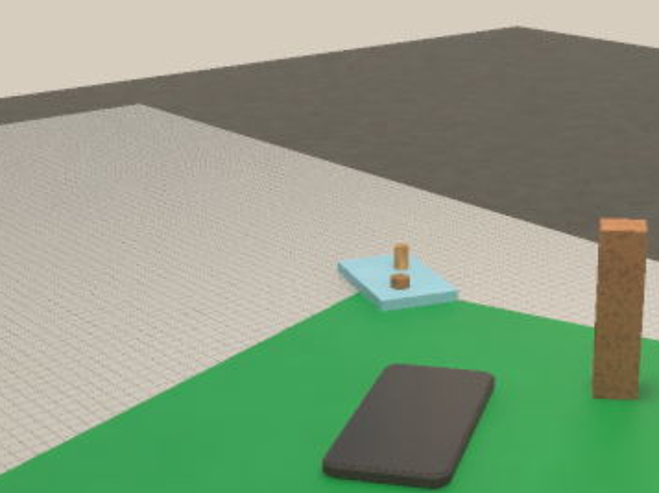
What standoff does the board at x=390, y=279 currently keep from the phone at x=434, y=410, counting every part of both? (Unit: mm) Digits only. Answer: 111
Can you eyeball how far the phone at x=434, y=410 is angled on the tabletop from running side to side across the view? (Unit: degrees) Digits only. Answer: 73
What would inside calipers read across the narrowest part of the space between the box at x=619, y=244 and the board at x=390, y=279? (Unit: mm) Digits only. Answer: 166
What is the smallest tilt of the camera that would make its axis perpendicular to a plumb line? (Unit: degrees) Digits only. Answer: 17
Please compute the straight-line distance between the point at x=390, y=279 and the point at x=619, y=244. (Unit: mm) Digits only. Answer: 233
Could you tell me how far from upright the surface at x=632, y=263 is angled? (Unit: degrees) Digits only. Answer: 0
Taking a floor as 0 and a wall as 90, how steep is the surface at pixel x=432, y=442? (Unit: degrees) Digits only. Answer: 0
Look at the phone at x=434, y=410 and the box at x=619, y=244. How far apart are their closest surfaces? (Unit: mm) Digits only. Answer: 57
